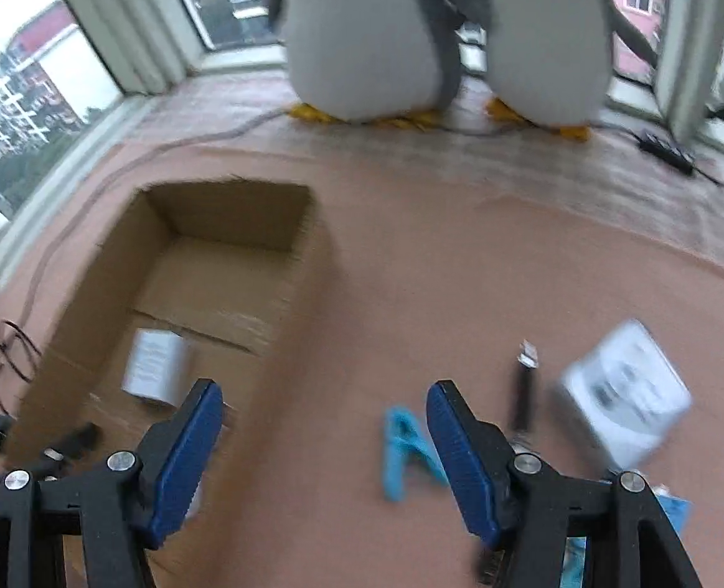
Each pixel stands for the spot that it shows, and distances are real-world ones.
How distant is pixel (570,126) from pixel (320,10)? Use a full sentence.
A straight line from pixel (320,10) to pixel (570,126) would be 24.0 centimetres long.

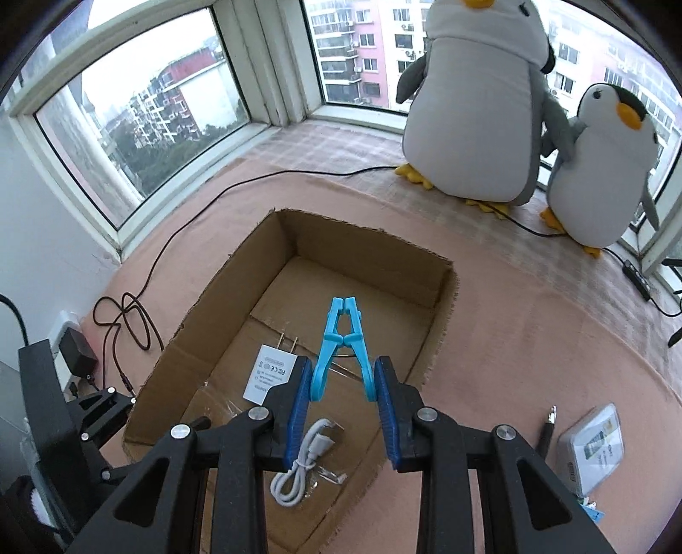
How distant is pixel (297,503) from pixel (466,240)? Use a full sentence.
A straight line from pixel (466,240) to pixel (297,503) would be 29.2 centimetres long.

